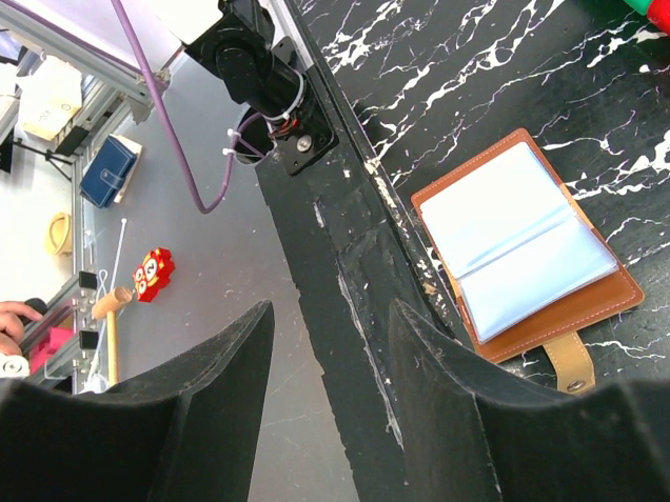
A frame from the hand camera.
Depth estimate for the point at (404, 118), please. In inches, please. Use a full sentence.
The distance from the camera to the point at (404, 118) is 15.6 inches.
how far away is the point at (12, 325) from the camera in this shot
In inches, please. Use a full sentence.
Relative to the camera, the point at (12, 325) sits at a depth of 28.4 inches.
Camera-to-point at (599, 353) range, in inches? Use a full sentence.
The point at (599, 353) has a depth from the camera of 10.2 inches.
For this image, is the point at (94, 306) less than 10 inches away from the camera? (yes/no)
No
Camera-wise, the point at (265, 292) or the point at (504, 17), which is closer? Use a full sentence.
The point at (265, 292) and the point at (504, 17) differ in depth, and the closer of them is the point at (504, 17).
